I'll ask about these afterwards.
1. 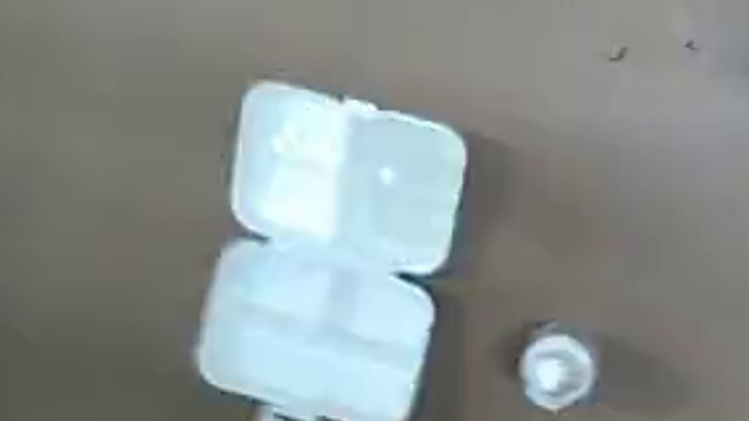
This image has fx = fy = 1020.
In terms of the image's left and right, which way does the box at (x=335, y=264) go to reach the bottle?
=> right
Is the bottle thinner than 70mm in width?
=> yes
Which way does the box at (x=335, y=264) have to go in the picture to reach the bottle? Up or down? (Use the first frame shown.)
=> down
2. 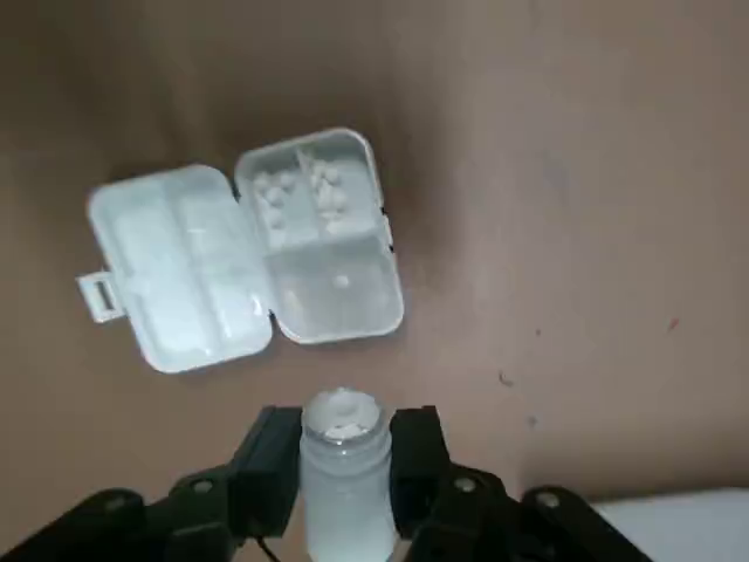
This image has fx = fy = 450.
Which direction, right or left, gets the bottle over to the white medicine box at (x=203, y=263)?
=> left
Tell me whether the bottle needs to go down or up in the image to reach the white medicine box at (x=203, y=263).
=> up
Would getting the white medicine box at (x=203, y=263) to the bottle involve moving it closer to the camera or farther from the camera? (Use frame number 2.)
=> closer
